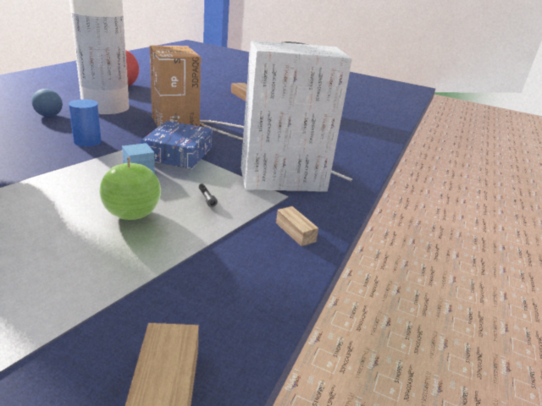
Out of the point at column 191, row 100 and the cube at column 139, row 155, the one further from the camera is the point at column 191, row 100.
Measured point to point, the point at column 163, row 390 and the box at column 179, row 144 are 364mm apart.
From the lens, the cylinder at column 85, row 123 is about 585mm away.
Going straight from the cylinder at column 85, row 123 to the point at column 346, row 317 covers 1177mm.
